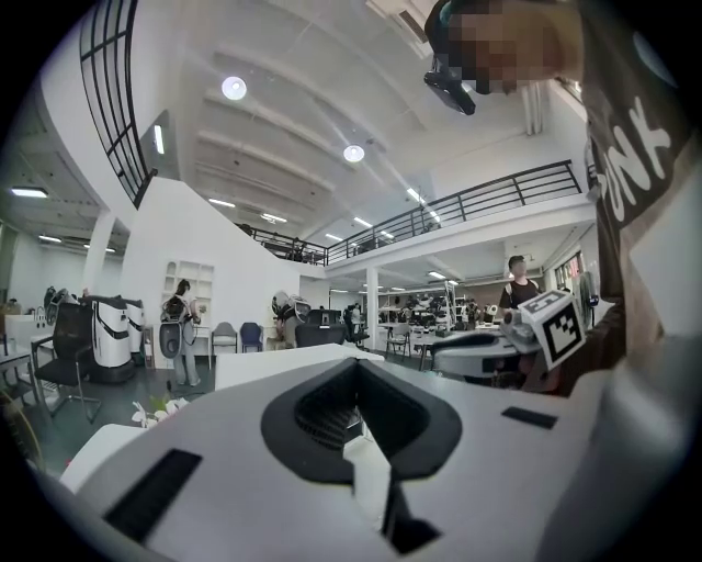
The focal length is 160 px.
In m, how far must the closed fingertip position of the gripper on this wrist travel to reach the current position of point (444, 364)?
0.134

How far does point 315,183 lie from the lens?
17.305 feet

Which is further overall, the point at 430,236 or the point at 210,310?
the point at 430,236

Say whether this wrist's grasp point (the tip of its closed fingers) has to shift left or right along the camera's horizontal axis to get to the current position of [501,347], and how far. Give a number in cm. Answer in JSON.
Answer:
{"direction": "right", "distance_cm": 17.2}

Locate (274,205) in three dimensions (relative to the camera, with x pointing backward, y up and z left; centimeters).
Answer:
(-631.5, 316.5, 330.2)

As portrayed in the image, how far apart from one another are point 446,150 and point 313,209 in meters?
5.204

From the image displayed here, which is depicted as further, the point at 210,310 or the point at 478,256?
the point at 478,256

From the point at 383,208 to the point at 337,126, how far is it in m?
3.094

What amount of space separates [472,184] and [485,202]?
0.651m

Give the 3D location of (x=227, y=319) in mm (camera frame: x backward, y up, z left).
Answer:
(-2829, -804, 2516)

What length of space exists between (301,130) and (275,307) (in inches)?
184.61

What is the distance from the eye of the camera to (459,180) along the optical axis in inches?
139.60

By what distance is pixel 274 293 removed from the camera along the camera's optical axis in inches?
148.49

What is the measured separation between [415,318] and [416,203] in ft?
13.179

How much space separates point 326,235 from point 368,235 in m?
2.722

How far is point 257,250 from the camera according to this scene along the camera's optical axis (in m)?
3.528

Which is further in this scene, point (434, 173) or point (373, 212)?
point (373, 212)

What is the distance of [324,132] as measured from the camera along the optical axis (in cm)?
364.8

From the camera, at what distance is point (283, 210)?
6611 millimetres

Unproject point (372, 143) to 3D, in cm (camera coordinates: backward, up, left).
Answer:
(-397.0, 396.6, -57.4)

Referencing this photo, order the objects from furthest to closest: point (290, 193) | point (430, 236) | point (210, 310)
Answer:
point (290, 193) > point (430, 236) > point (210, 310)

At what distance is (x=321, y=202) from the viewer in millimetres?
6154

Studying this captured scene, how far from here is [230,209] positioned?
19.346 ft

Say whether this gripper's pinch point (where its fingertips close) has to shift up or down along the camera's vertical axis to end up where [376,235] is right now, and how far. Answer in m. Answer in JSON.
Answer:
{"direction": "up", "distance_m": 1.497}

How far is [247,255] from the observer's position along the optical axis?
332.3cm

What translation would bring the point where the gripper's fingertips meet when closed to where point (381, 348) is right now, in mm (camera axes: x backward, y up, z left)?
(-4230, -1836, -782)

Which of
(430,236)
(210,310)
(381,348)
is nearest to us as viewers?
(210,310)
